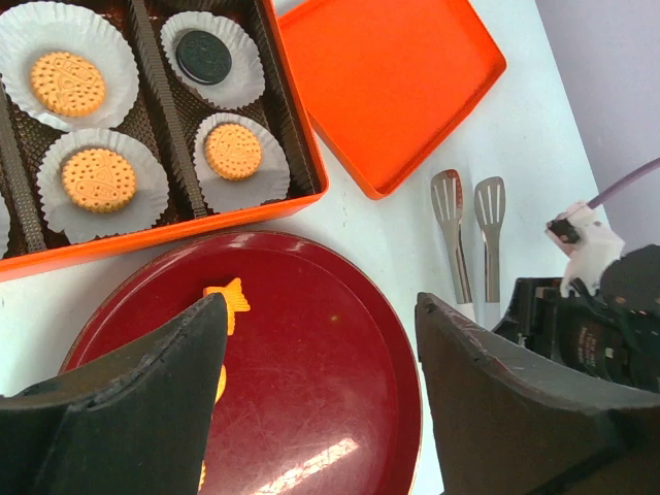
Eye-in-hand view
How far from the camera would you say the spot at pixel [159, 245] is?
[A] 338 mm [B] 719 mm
[A] 338 mm
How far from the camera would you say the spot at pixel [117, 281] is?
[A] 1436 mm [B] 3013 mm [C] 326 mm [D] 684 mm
[C] 326 mm
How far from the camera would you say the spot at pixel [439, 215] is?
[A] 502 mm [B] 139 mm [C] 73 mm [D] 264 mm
[A] 502 mm
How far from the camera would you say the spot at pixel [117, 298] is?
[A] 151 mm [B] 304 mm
[B] 304 mm
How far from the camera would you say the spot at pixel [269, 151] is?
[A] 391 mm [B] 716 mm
[A] 391 mm
